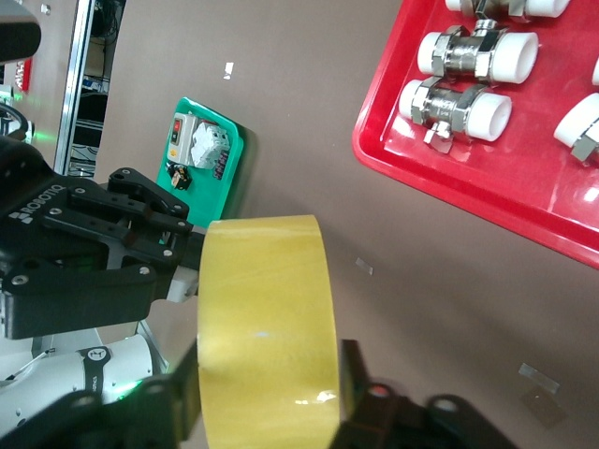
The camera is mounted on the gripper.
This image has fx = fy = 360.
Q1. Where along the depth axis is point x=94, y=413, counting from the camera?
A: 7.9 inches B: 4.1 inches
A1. B

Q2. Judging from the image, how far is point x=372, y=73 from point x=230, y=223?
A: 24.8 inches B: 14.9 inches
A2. B

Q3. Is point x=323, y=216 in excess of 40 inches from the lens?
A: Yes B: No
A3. B

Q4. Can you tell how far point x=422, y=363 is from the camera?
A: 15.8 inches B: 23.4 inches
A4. A

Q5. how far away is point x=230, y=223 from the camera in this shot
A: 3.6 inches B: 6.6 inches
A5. B

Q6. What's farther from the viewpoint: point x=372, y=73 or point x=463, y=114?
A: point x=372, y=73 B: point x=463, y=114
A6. A

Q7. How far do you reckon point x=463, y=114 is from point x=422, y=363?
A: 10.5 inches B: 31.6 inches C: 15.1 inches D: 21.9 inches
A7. A

